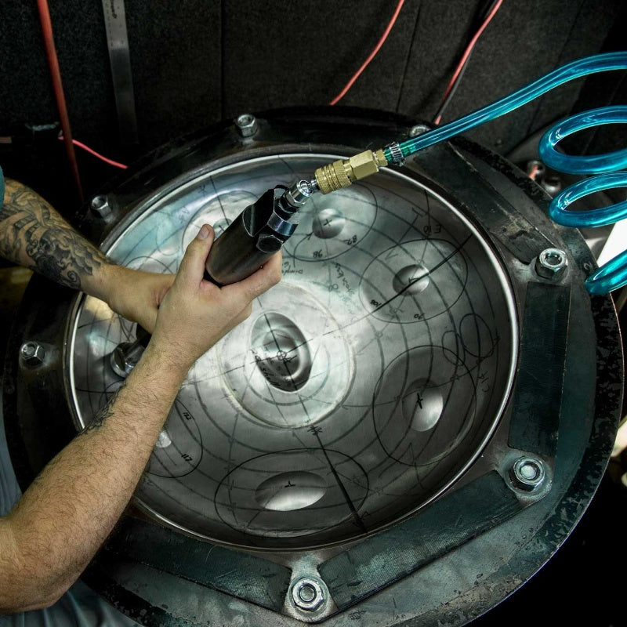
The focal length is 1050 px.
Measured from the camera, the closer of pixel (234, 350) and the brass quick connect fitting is the brass quick connect fitting.
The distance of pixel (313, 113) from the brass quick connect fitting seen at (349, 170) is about two hundred forty-five millimetres.
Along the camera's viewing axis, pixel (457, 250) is one thousand eighty-nine millimetres out.
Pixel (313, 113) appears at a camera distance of one thousand one hundred forty-two millimetres.
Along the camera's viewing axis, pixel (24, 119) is one thousand three hundred thirty-five millimetres out.
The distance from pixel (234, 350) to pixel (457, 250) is two hundred seventy millimetres.
